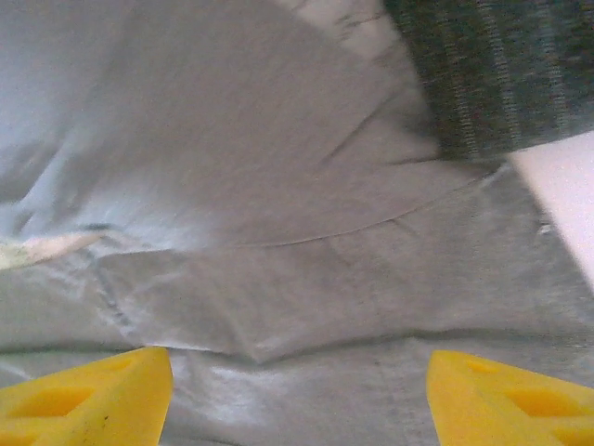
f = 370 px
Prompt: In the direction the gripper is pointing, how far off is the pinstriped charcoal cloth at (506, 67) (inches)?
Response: Roughly 1.5 in.

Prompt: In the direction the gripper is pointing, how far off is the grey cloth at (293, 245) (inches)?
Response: Around 3.8 in to go.

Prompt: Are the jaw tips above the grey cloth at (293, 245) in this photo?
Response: No.

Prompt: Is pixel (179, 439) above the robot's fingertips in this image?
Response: No.

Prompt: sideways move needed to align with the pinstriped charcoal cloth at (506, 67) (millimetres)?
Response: That's 56 mm right.

